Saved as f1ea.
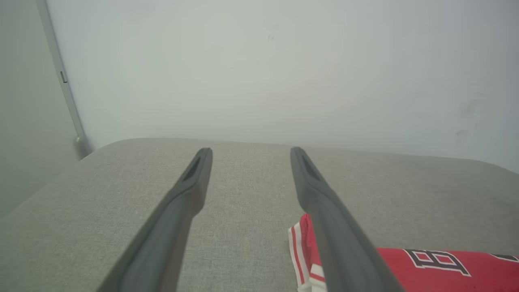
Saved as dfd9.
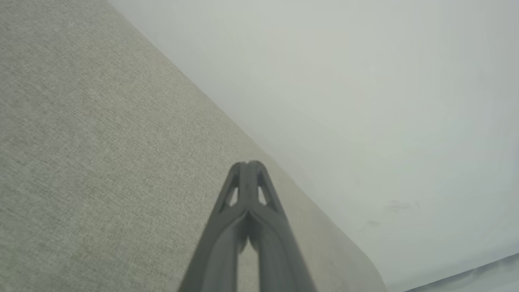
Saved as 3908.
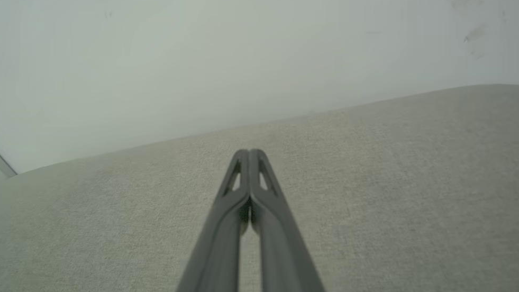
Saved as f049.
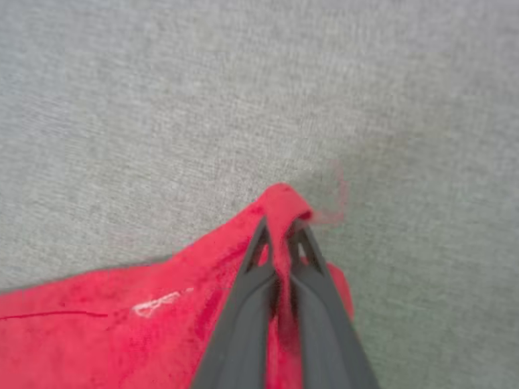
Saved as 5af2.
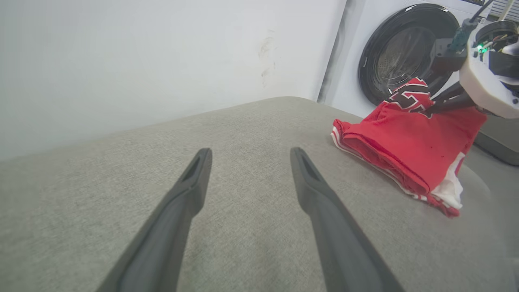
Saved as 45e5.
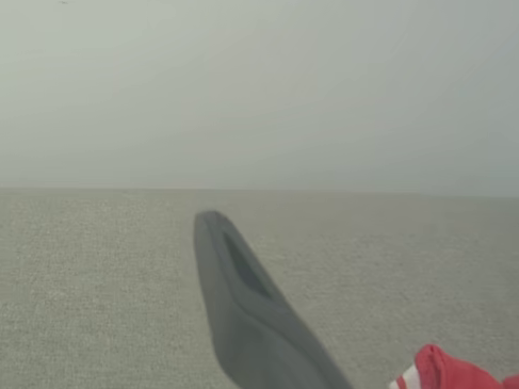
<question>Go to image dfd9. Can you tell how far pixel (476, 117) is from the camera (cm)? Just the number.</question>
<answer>66.1</answer>
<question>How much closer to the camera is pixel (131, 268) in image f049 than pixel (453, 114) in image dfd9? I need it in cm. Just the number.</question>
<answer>51.4</answer>
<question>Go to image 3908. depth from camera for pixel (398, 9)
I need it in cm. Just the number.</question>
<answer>51.6</answer>
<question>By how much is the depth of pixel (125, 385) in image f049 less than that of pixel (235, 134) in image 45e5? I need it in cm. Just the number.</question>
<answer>59.1</answer>
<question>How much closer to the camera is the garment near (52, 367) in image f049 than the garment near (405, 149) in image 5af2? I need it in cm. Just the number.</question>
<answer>14.2</answer>
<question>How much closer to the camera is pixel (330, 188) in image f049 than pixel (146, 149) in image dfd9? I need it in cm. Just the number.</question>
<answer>11.1</answer>
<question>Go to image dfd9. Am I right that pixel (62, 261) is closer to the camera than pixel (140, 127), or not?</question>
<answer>yes</answer>
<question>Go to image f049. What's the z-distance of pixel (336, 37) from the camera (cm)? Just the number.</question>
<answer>14.0</answer>
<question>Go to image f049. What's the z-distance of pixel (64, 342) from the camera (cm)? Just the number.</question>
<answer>13.8</answer>
